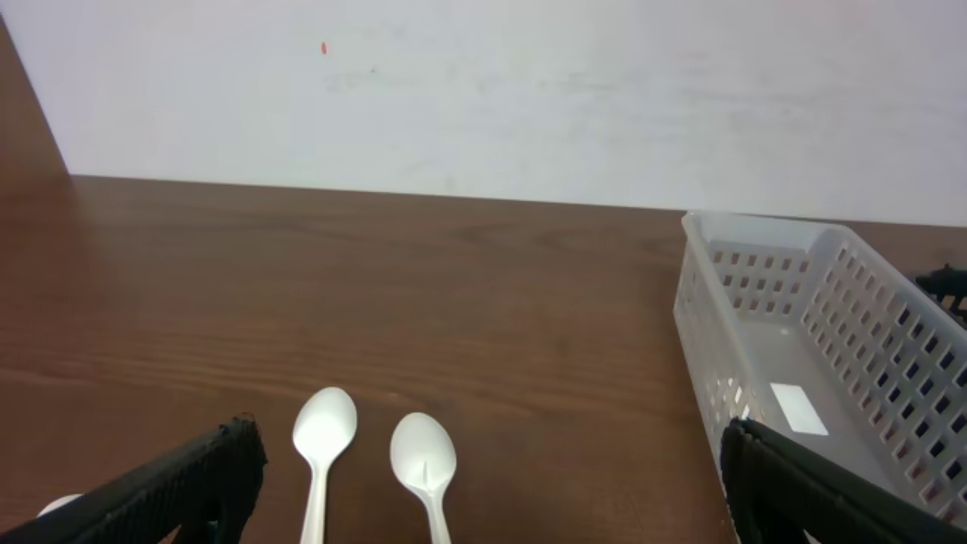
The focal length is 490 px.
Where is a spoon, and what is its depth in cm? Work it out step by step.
Position in the image: (420, 446)
Opposite edges: (398, 478), (451, 478)
Span in the image = 451 − 398 = 53 px
Physical span ≈ 2.9 cm
Distance from the camera = focal length × physical span / span in the image = 490 × 2.9 / 53 = 26.8 cm
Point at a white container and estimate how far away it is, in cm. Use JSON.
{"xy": [801, 315], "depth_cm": 39.1}
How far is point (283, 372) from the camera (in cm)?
34.1
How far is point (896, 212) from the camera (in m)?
0.60
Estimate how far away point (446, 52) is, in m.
0.52
